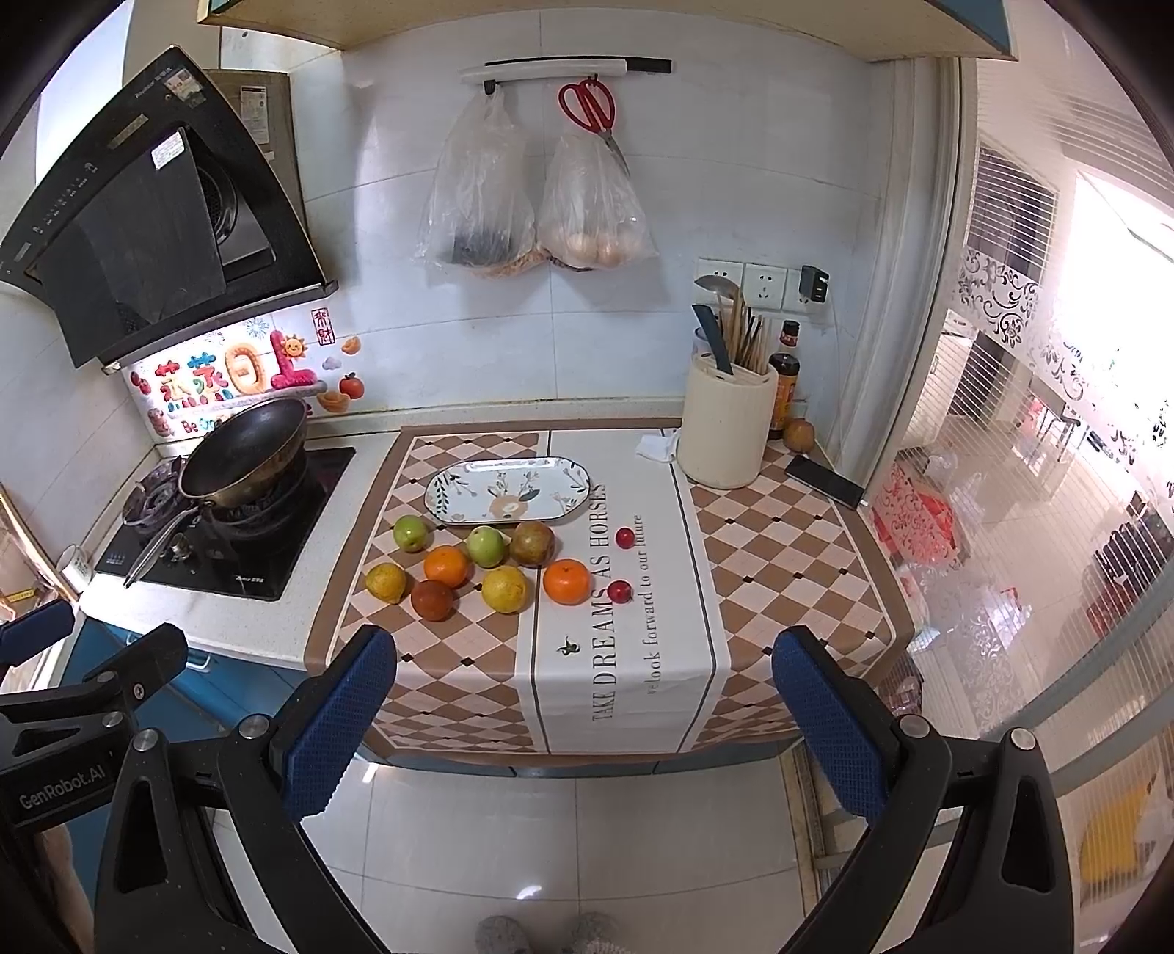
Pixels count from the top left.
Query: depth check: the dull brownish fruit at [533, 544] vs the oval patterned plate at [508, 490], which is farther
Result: the oval patterned plate
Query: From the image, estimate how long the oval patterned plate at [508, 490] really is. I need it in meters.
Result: 0.287 metres, roughly.
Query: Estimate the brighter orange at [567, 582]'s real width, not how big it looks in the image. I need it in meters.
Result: I'd put it at 0.068 metres.
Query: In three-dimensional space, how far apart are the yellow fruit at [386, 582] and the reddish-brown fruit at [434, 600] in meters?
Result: Roughly 0.079 metres in a straight line.
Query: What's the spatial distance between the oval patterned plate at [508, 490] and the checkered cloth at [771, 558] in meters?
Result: ~0.447 metres
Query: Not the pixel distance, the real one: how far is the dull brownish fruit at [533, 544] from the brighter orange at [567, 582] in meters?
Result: Straight line: 0.077 metres.
